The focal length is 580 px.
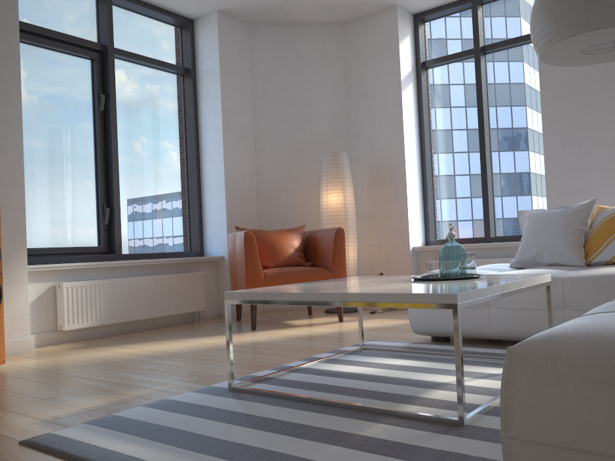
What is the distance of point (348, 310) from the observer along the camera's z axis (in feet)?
18.2

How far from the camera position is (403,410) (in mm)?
2039

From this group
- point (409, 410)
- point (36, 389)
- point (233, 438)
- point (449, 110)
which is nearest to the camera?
point (233, 438)

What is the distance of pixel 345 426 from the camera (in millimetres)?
1951

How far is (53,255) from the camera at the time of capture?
4.67m

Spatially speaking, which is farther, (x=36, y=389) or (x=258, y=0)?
(x=258, y=0)

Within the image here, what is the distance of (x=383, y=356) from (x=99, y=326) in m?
2.53

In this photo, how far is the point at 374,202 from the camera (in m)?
5.93

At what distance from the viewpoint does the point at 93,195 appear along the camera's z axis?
5.02 meters

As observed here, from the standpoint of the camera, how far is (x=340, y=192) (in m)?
5.55

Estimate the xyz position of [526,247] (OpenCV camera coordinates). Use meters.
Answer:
(1.45, 0.11, 3.84)

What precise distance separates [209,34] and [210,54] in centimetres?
20

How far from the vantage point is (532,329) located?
318 centimetres

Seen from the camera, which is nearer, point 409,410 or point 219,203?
point 409,410

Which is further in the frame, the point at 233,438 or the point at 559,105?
the point at 559,105

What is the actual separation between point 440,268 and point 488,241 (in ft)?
10.2

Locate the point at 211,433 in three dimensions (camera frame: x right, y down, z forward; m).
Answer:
(-0.32, 0.68, 1.94)

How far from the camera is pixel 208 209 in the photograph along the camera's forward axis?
5765mm

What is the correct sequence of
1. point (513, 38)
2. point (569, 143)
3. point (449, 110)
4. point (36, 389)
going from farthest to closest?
point (449, 110) → point (513, 38) → point (569, 143) → point (36, 389)

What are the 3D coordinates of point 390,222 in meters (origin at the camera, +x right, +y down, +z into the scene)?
(0.83, -0.08, 5.82)

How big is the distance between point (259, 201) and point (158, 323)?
165cm

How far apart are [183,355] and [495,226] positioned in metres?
3.41

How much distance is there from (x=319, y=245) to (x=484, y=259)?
1522 millimetres
